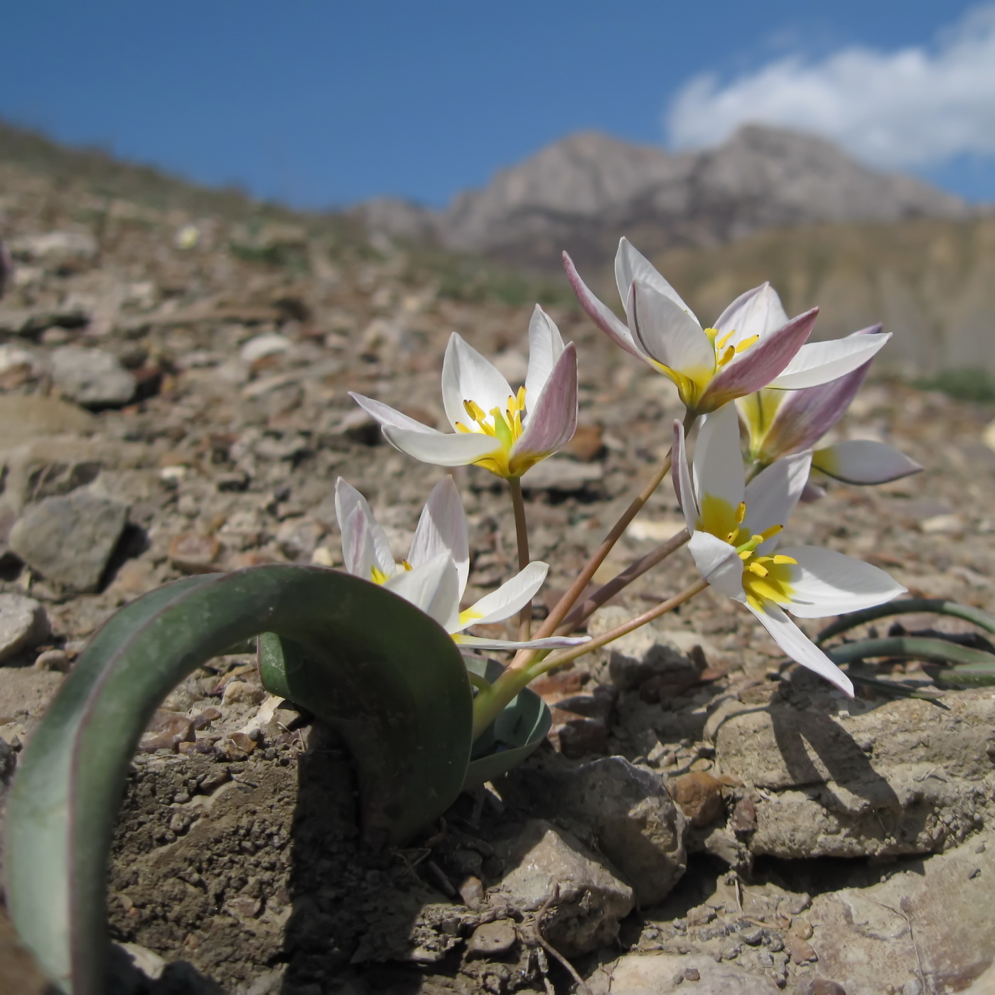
Say how far the pink-tinged petal @ (835, 583) is from the flower cluster @ (713, 485). -> 3 centimeters
i need the depth for the pink-tinged petal @ (835, 583) -> 29 centimeters
Before I go further, how long is the flower stem @ (529, 673)? -> 6 centimeters
Before I go further, how long is the flower cluster? -> 12 centimeters
